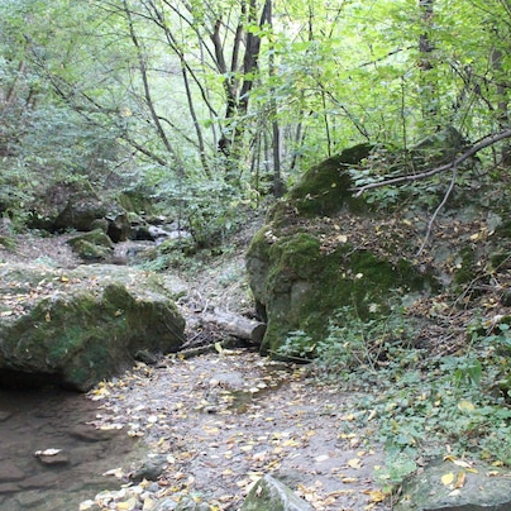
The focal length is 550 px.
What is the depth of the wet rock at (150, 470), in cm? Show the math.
Edge pixels: (129, 480), (167, 459)
Real size ~ 36.5 cm
Apparent size = sqrt((167 - 129)**2 + (480 - 459)**2) = 43 px
Distance = focal length * real size / apparent size = 550 * 36.5 / 43 = 466.9 cm
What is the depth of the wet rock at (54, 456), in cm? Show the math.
Edge pixels: (35, 457), (67, 455)
Real size ~ 29.7 cm
Apparent size = sqrt((67 - 35)**2 + (457 - 455)**2) = 32 px
Distance = focal length * real size / apparent size = 550 * 29.7 / 32 = 510.5 cm
